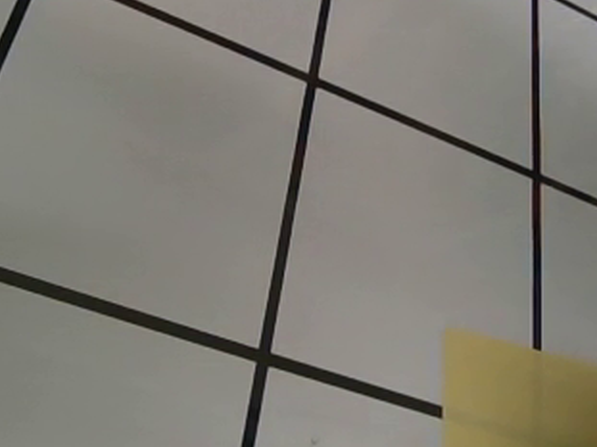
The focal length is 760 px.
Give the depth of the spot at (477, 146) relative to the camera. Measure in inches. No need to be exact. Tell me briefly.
It's about 11 in away.
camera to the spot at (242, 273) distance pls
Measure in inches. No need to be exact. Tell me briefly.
Looks like 9 in.
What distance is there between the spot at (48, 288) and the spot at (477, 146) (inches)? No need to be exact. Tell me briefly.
Looks like 7 in.
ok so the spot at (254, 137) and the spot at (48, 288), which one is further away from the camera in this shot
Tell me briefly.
It would be the spot at (254, 137).
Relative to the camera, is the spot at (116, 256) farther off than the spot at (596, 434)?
No.
